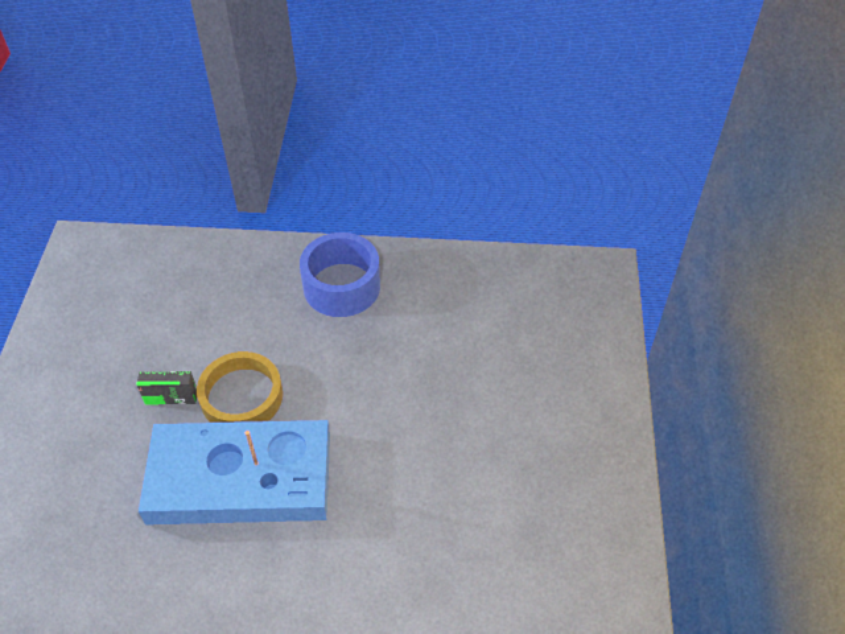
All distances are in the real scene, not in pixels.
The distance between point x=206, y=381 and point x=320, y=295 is 167 millimetres.
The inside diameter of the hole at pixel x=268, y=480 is 19 millimetres.
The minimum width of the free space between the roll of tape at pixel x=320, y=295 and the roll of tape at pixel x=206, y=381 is 99 millimetres.
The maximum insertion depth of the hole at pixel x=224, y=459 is 18 millimetres.
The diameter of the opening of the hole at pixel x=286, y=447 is 41 millimetres.
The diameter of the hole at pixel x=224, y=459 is 39 millimetres.
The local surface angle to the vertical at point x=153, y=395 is 0 degrees.
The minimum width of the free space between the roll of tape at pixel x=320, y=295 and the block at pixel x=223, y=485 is 165 millimetres.
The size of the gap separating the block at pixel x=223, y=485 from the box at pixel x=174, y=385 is 44 millimetres.
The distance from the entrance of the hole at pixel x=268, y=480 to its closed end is 26 millimetres.
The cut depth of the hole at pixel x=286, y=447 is 7 millimetres.
